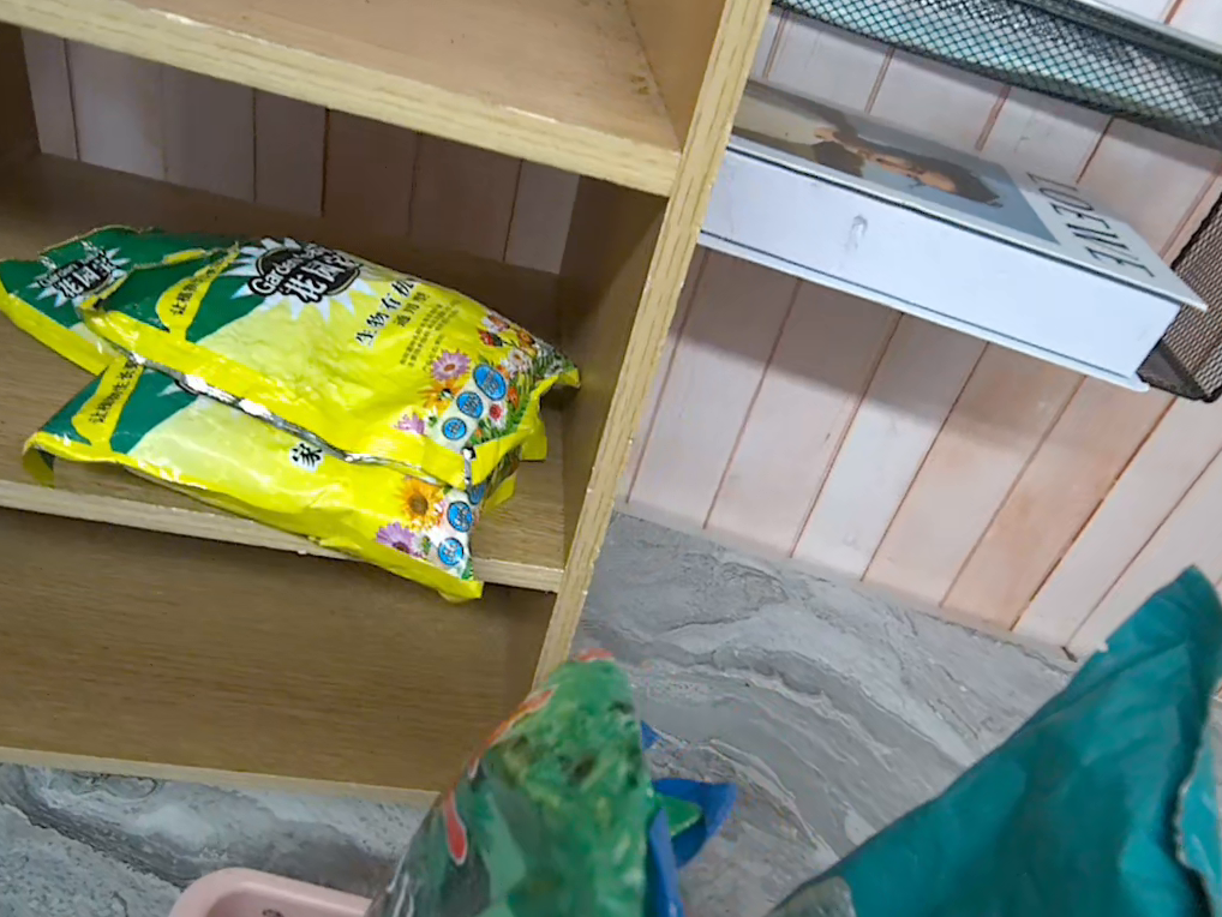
### Nearer to camera: the thick white book, or the yellow fertilizer bag seen at 333,341?
A) the yellow fertilizer bag B) the thick white book
A

### What is the distance between the yellow fertilizer bag seen at 333,341 and the thick white book seen at 892,216, measured point to point?
A) 23.9 cm B) 15.3 cm C) 57.9 cm D) 37.2 cm
A

